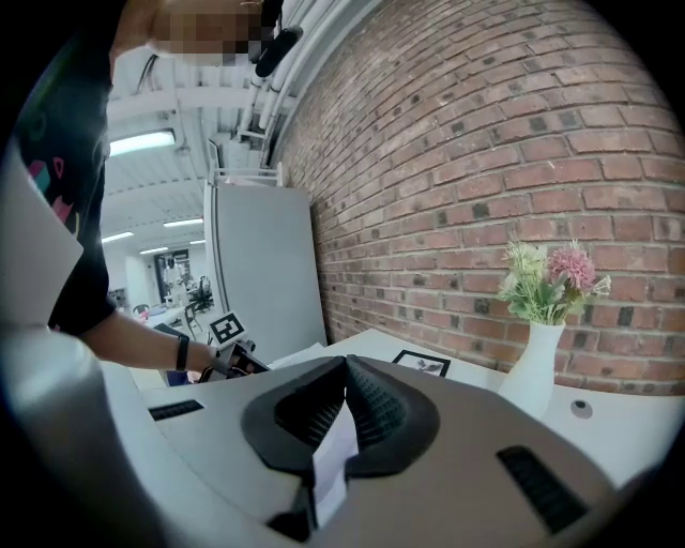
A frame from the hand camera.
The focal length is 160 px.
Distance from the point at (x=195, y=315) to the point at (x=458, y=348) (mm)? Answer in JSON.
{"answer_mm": 5418}

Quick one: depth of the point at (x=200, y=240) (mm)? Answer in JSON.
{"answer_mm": 4120}

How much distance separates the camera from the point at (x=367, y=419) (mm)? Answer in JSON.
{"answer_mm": 72}

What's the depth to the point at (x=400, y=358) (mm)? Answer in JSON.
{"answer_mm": 450}

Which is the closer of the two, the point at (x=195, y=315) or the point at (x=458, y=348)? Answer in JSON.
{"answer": "point at (x=458, y=348)"}

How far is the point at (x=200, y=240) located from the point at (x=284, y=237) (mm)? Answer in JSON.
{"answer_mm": 5454}

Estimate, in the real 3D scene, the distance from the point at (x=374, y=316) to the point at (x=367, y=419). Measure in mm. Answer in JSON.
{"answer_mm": 653}

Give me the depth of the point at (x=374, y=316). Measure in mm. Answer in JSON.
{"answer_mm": 706}

